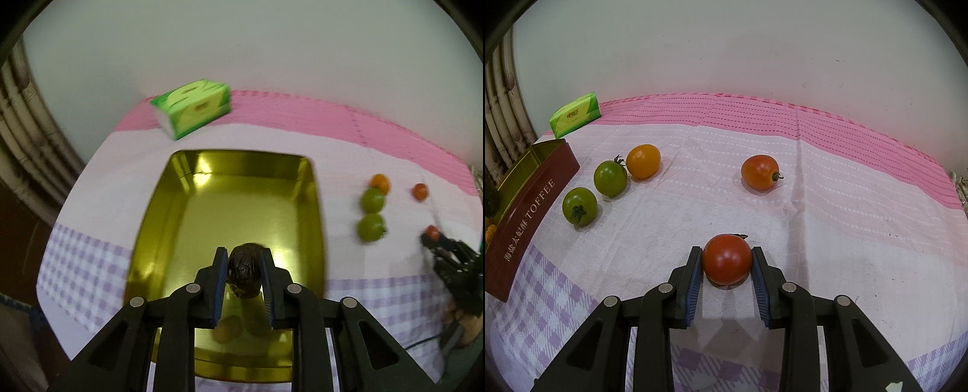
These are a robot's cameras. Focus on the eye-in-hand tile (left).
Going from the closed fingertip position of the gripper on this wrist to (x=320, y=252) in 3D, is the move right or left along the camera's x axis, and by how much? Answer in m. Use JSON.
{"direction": "right", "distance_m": 0.071}

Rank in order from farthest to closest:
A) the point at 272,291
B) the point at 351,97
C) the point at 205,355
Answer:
the point at 351,97
the point at 205,355
the point at 272,291

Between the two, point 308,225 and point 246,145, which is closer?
point 308,225

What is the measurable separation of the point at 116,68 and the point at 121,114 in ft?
0.606

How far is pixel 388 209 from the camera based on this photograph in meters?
0.218

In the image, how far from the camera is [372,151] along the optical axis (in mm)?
284

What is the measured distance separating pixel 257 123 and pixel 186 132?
131 millimetres

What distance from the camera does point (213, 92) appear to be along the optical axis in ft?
0.944

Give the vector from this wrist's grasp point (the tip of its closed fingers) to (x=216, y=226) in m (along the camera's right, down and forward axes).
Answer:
(-0.030, -0.009, 0.084)

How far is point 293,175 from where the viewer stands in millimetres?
236

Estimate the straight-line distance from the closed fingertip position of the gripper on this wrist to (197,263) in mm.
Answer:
84

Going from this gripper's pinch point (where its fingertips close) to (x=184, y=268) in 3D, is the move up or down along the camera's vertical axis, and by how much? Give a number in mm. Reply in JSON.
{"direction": "down", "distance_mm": 36}

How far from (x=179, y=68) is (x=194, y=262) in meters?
0.447

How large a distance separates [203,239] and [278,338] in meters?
0.137

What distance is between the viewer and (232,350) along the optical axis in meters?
0.141

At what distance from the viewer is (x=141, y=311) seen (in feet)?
0.201

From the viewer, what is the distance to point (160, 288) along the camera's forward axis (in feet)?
0.574

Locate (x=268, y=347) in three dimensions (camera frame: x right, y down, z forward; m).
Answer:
(0.026, 0.142, 0.142)

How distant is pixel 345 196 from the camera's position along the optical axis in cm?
23.3

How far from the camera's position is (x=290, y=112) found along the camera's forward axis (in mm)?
339

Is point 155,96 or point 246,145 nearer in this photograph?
point 246,145

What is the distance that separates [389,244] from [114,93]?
774mm

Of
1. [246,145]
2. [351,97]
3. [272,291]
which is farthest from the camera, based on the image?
[351,97]

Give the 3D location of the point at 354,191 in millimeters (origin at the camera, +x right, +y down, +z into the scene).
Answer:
(165, -18, 236)

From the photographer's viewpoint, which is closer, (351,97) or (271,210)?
(271,210)

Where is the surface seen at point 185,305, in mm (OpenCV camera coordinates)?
(-24, 43, 68)

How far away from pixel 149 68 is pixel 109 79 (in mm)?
169
